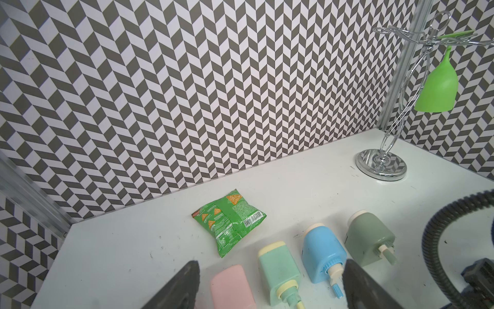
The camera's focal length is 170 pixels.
How far does the green chip bag at column 227, row 222 sit to either side of the jaws?
(a) 7.4 cm to the right
(b) 7.4 cm to the left
Answer: (b)
What's the camera's distance to the green chip bag at column 227, row 222?
(a) 10.6 cm
(b) 5.6 cm
(c) 38.6 cm
(d) 20.2 cm
Answer: (c)
